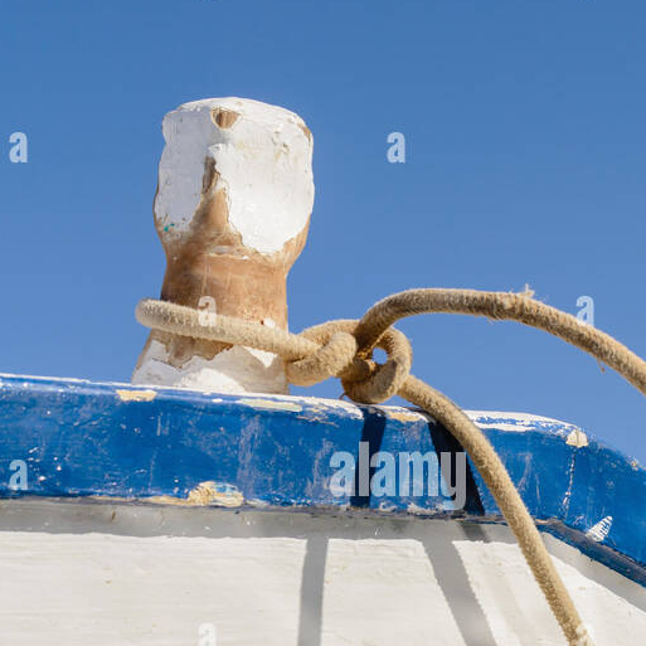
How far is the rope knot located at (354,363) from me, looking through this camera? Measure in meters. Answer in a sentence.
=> The rope knot located at (354,363) has a depth from the camera of 0.830 m.
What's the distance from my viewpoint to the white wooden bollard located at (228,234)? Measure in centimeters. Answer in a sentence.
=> Along the camera's viewing axis, the white wooden bollard located at (228,234) is 89.5 cm out.
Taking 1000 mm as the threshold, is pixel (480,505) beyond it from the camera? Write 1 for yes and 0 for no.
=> 0
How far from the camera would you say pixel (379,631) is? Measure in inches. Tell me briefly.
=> The depth of pixel (379,631) is 30.2 in.
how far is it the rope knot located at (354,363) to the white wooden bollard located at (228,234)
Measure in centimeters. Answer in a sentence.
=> The distance separating the rope knot located at (354,363) and the white wooden bollard located at (228,234) is roughly 13.1 cm.
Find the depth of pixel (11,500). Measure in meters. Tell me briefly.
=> Pixel (11,500) lies at roughly 0.701 m from the camera.
